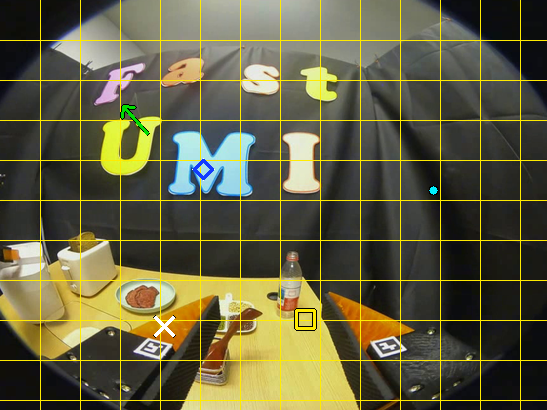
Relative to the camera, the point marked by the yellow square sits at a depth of 0.465 metres.
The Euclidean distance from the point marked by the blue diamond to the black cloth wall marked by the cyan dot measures 0.860 metres.
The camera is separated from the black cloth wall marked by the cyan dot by 0.521 metres.
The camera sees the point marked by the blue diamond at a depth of 0.773 metres.
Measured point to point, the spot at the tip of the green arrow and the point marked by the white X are 1.090 metres apart.
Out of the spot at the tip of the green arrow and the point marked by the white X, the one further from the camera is the spot at the tip of the green arrow.
